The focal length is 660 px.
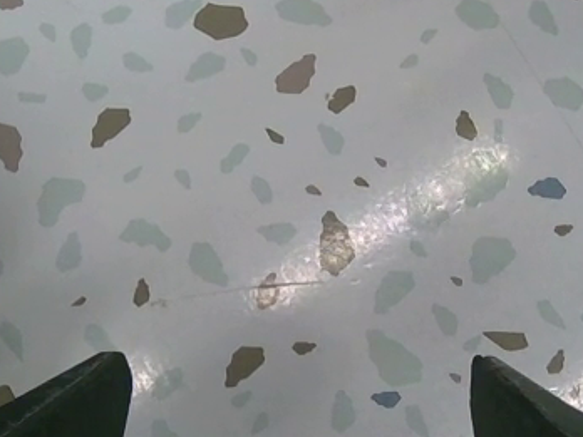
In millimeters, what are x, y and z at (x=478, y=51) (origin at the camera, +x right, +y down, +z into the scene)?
(79, -71, 276)

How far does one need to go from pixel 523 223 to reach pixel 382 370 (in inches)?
3.30

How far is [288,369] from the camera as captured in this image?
25.1 centimetres

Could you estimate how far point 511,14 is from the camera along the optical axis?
0.279 metres

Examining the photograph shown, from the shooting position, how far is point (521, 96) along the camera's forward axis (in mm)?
273

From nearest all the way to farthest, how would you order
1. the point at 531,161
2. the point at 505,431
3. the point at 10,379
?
the point at 505,431 → the point at 10,379 → the point at 531,161

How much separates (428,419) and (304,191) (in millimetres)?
102

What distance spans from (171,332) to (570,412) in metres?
0.176

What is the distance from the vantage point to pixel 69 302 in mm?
253

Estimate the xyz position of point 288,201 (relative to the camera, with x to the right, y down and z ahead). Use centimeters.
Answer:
(-0.1, -0.6, 26.2)

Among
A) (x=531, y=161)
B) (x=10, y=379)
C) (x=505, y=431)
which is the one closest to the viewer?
(x=505, y=431)

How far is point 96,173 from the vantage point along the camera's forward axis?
262mm

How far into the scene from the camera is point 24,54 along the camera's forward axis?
26.9 centimetres

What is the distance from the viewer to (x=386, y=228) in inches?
10.29

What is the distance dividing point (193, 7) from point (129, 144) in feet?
0.206

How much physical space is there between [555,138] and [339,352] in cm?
12.8

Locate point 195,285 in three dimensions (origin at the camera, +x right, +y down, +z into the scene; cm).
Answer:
(-3.7, 2.6, 25.5)

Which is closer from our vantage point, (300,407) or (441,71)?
(300,407)

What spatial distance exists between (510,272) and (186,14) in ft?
0.552

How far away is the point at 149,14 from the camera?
0.898 feet

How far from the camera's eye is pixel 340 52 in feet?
0.897

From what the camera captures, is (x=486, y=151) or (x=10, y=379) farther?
(x=486, y=151)

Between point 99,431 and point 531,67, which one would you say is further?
point 531,67
